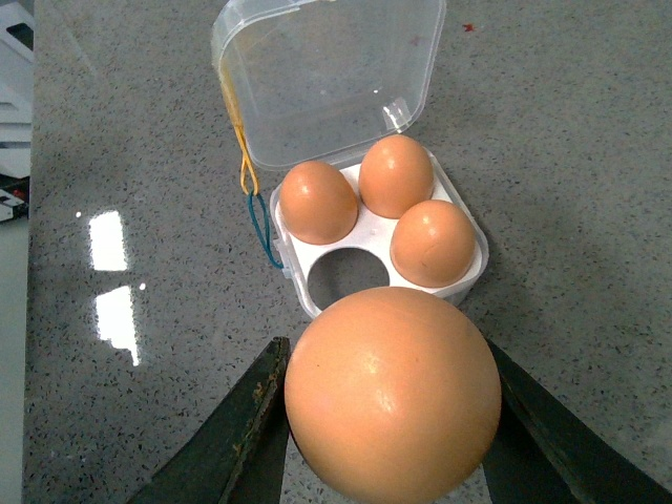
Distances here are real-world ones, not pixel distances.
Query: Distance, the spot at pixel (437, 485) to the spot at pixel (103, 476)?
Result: Around 7.9 in, point to point.
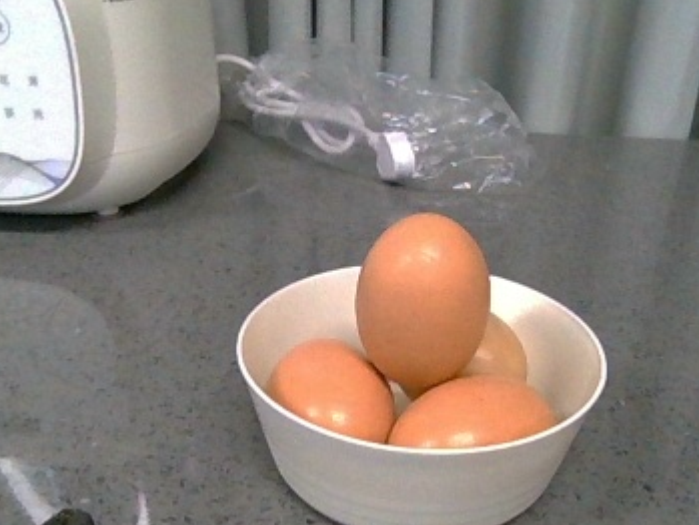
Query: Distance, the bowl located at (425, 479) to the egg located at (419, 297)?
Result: Around 2.2 in, point to point.
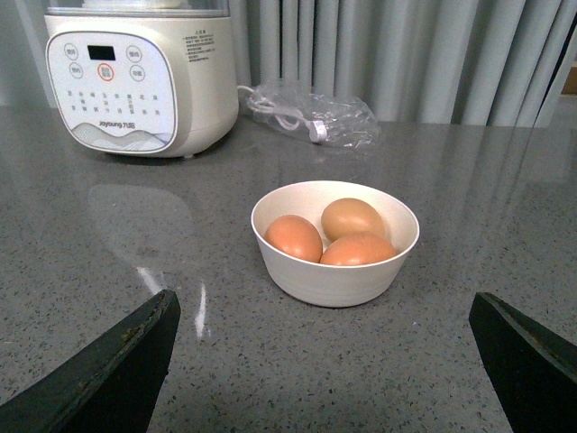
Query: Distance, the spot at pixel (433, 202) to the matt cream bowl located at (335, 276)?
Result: Around 8.6 in, point to point.
